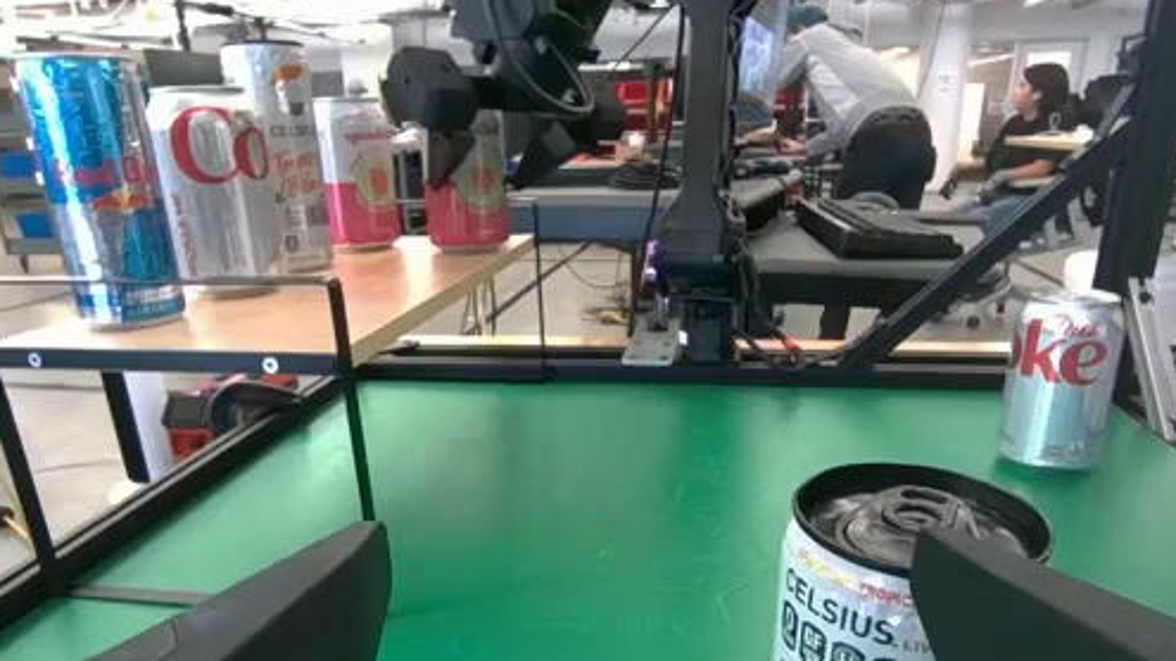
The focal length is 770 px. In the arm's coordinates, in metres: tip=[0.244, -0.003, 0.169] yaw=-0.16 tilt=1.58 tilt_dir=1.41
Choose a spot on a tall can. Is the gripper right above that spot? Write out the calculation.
Tall can: at (84, 103)
Spot straight below the gripper: below the image
Error right in the image: about -0.252 m
Error up in the image: about 0.300 m
Image right, in the arm's axes = (cos(yaw), sin(yaw)) = (cos(-0.16), sin(-0.16)) = (0.987, -0.159)
Image up, in the arm's axes = (-sin(yaw), cos(yaw)) = (0.159, 0.987)
Move = error right * image right + error up * image up = -0.252 * (0.987, -0.159) + 0.300 * (0.159, 0.987) = (-0.201, 0.336) m
New position = tip + move = (0.244, -0.003) + (-0.201, 0.336) = (0.043, 0.333) m
Distance to move = sqrt((-0.201)^2 + 0.336^2) = 0.392 m
Lined up (within 0.02 m)? 0.392 >= 0.02, so no
